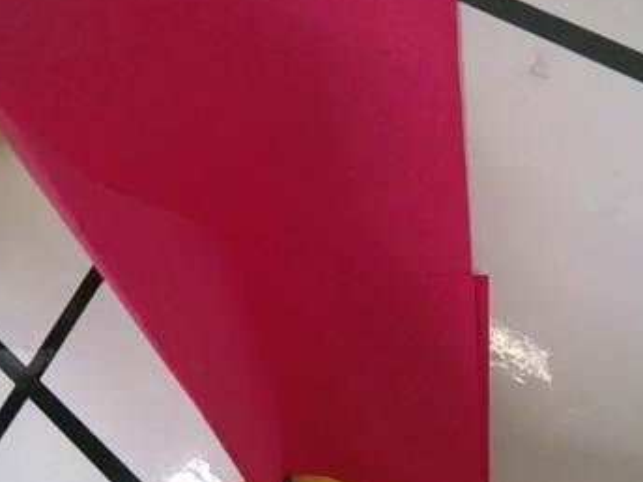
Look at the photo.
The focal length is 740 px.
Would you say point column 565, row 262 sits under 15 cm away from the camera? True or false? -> True.
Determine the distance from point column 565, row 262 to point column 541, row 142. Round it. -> 2 cm.
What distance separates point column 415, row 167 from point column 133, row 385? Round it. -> 6 cm.
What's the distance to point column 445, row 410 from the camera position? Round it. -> 11 cm.
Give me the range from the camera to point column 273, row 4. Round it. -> 13 cm.
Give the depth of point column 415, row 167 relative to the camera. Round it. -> 12 cm.
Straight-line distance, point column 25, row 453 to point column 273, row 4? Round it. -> 9 cm.
